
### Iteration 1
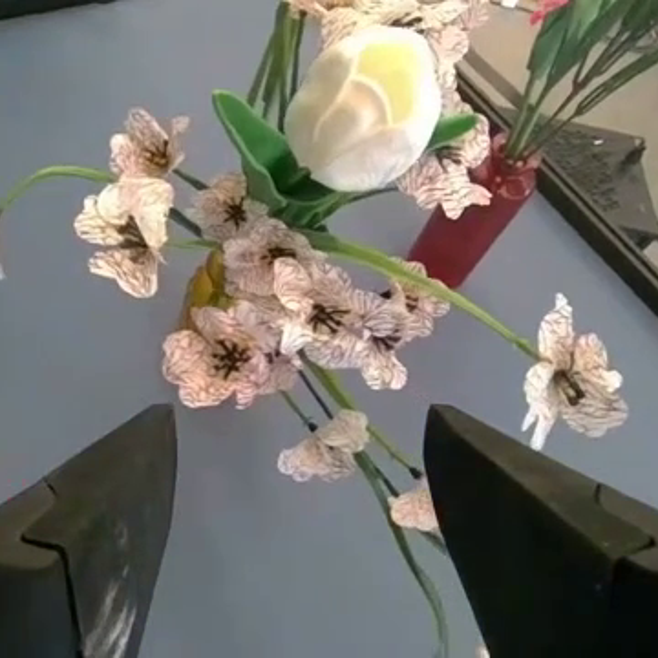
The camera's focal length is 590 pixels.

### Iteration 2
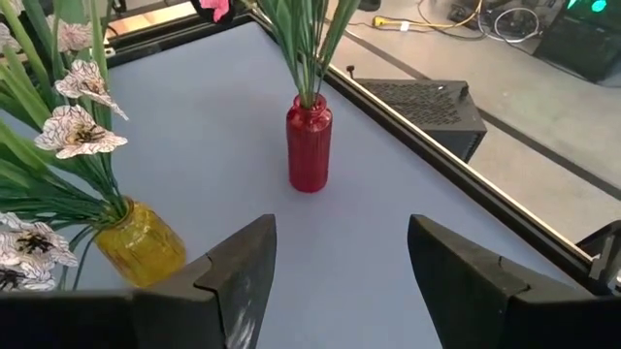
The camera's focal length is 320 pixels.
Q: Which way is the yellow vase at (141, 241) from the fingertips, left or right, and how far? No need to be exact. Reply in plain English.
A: Roughly 0.17 meters to the left for the yellow vase at (141, 241).
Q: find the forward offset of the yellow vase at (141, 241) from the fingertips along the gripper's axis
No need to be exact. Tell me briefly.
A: Roughly 0.16 meters.
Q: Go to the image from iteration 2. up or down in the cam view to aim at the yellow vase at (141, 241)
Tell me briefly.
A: The answer is down.
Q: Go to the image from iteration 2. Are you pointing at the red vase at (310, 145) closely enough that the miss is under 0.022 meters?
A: No.
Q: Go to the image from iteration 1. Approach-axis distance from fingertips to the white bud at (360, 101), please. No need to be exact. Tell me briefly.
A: The white bud at (360, 101) is 0.04 meters ahead.
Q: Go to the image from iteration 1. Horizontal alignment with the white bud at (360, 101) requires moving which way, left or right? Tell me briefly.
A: Looks like right.
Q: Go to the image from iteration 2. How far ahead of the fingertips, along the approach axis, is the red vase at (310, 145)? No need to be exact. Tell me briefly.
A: Something like 0.25 meters.
